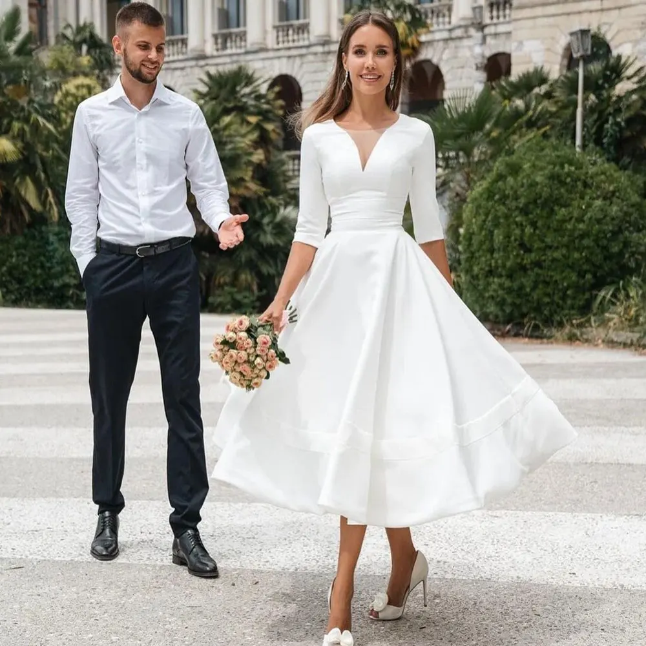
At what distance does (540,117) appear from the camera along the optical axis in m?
19.3

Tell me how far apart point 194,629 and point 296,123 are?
1768 millimetres

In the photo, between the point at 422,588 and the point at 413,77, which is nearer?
the point at 422,588

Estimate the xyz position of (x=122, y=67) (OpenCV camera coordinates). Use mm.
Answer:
(-769, -979, 4426)

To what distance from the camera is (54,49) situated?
3688 cm

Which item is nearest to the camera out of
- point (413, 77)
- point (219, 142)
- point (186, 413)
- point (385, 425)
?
point (385, 425)

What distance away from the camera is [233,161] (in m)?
26.5

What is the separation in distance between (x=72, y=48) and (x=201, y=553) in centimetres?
3540

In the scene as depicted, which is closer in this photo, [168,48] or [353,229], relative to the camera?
[353,229]

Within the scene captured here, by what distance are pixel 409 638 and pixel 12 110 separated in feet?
77.7

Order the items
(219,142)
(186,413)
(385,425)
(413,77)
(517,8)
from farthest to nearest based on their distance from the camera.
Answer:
(413,77)
(517,8)
(219,142)
(186,413)
(385,425)

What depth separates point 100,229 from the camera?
451 cm

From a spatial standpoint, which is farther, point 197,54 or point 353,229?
point 197,54

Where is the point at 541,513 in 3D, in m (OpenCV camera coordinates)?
(1.00, 0.87, 5.26)

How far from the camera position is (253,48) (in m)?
45.1

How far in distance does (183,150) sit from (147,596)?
5.57 feet

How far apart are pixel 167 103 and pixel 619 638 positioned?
8.35ft

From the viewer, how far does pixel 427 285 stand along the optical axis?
12.0 feet

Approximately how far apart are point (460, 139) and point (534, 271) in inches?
133

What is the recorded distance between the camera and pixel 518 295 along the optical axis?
13.9 m

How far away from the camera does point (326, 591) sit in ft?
13.4

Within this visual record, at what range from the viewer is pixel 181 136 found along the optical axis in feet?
14.7

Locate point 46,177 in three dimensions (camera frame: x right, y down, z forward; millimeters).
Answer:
(-6099, -3203, 25500)
